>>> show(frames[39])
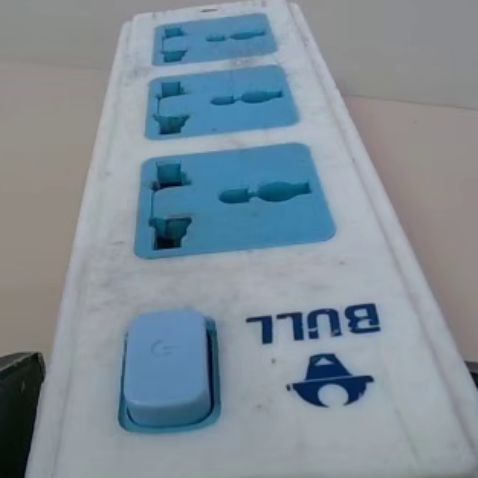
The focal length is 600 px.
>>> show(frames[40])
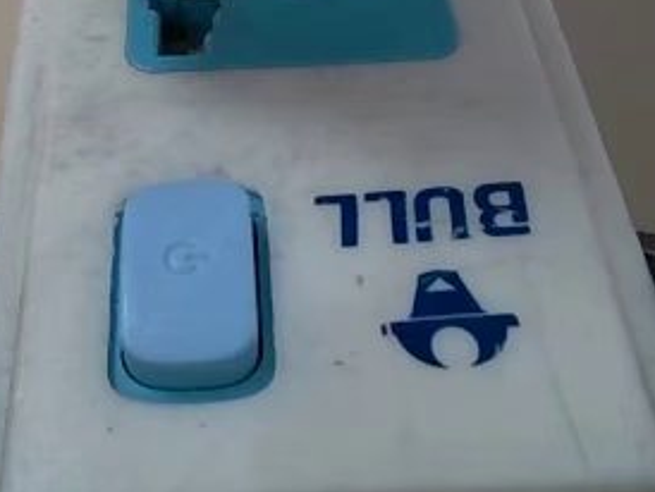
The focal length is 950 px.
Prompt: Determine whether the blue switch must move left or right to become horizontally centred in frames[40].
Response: right

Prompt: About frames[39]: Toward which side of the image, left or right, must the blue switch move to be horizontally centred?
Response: right

